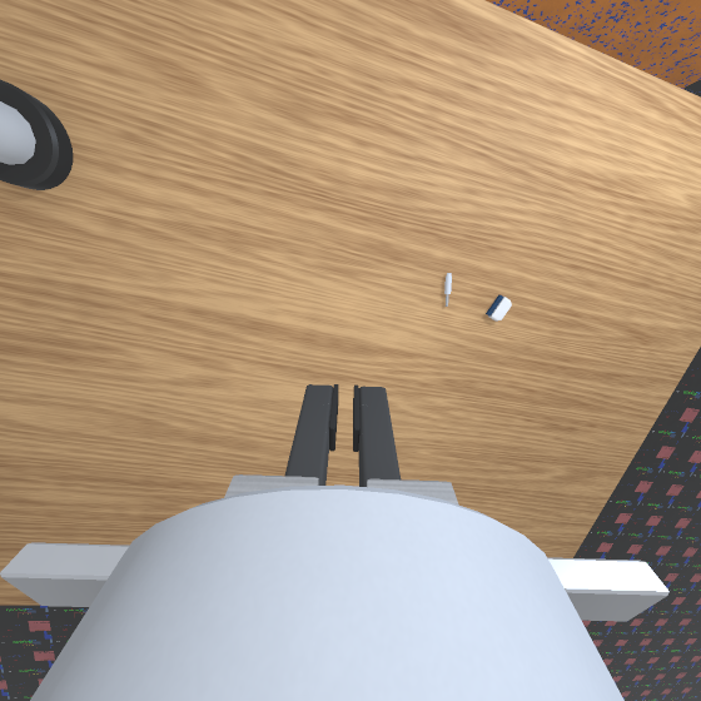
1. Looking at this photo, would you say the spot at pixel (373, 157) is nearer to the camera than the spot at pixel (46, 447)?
yes
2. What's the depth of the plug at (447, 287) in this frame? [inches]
14.7
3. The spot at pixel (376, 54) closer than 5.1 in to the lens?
no
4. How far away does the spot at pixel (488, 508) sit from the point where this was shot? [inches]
20.7
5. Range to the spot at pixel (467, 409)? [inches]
17.7
